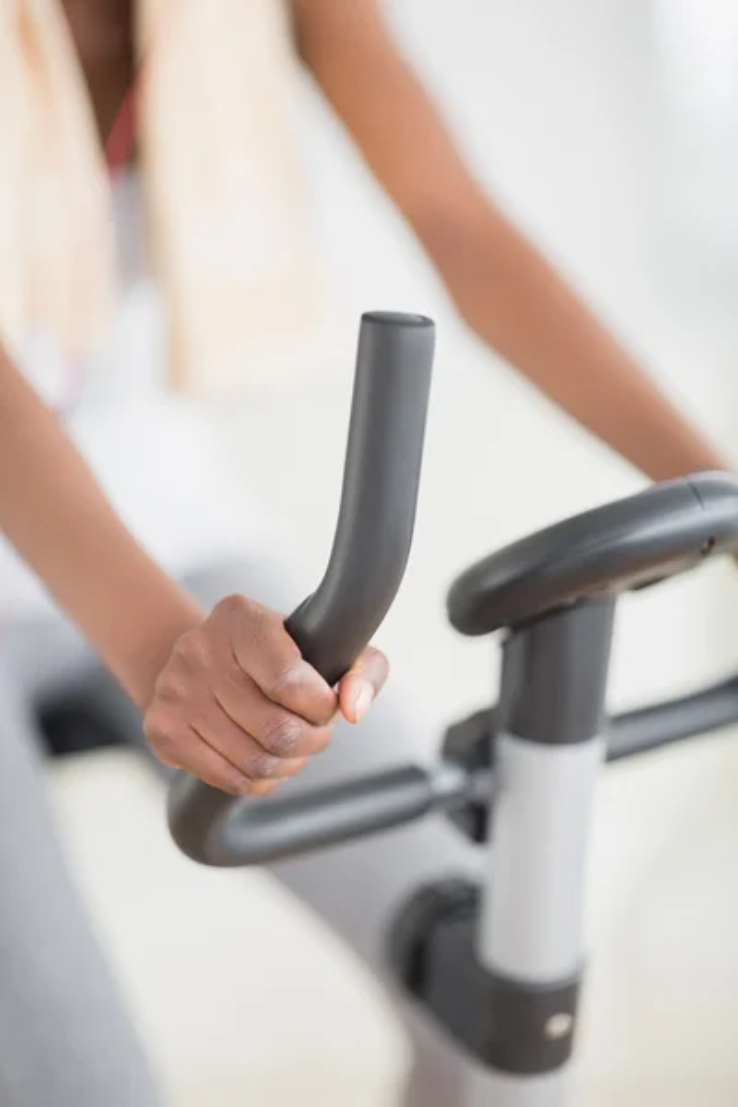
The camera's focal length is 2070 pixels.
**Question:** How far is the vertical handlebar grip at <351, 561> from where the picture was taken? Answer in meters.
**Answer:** roughly 0.705 meters

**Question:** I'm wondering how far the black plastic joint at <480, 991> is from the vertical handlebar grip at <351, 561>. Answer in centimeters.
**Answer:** roughly 30.0 centimeters

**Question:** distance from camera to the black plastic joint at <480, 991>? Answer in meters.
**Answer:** roughly 0.927 meters

